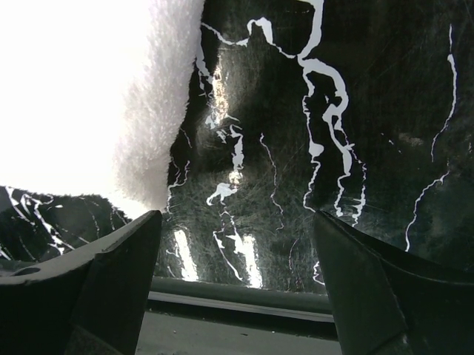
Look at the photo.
Question: How far ahead of your fingertips is the white towel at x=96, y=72, counting only the way the gripper faces?
Answer: ~1.3 inches

Question: Relative to my fingertips, how far to the side is the white towel?
Answer: left: 2.3 inches

